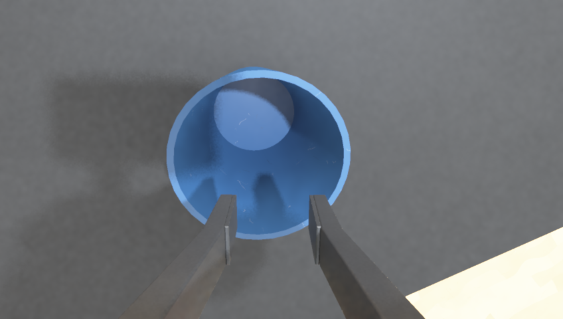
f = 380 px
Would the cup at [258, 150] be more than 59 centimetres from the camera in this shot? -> No
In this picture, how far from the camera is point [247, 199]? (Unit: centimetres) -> Looks like 20.5 centimetres.
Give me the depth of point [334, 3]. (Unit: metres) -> Maybe 0.224 metres.
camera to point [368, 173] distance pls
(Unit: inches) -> It's about 10.7 inches away.
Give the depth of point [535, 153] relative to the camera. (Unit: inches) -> 11.0 inches.
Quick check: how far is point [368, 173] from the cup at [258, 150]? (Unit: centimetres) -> Roughly 8.2 centimetres.
